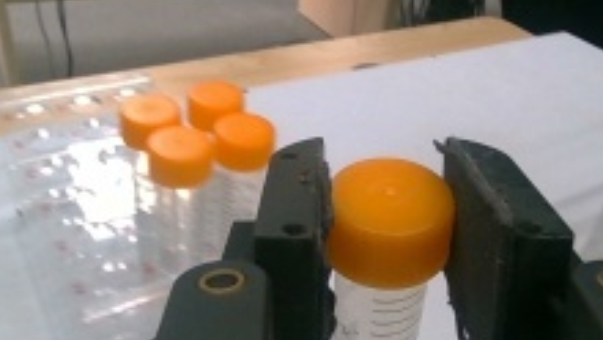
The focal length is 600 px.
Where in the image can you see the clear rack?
(78, 223)

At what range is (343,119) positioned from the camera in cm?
45.3

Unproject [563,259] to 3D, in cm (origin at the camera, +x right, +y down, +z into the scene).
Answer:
(3.4, 1.2, 7.6)

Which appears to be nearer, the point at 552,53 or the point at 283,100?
the point at 283,100

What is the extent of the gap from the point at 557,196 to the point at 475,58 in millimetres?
214

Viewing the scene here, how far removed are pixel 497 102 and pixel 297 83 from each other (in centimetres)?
17.0

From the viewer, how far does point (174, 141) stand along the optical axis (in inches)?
7.56

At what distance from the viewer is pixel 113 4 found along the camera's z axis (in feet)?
7.83

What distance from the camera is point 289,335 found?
7.8cm

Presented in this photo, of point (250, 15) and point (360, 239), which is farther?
point (250, 15)

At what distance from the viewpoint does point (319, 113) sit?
457 millimetres

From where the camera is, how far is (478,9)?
160.4 centimetres

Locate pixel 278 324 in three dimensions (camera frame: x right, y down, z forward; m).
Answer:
(-0.003, 0.020, 0.078)

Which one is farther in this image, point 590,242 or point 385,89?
point 385,89

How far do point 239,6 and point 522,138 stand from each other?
217.0 centimetres

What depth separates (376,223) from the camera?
9.9 centimetres

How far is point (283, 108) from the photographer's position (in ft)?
1.50
